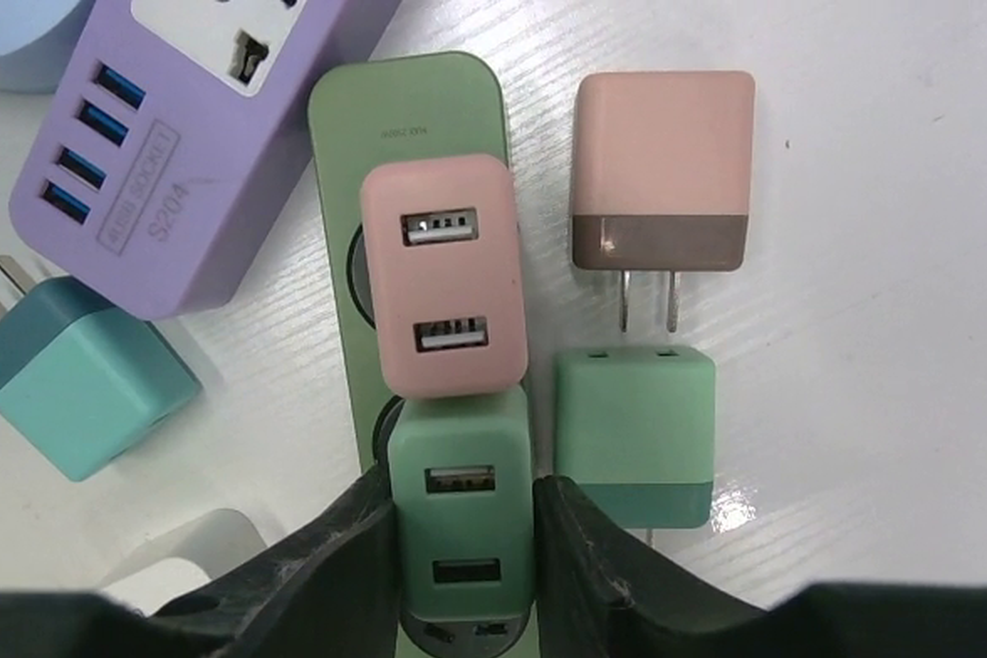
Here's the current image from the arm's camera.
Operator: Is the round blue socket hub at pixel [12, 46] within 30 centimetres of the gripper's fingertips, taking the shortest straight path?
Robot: yes
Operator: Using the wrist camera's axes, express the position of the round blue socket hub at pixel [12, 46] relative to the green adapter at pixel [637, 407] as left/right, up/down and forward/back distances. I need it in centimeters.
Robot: left 14.9 centimetres, up 8.4 centimetres, back 1.4 centimetres
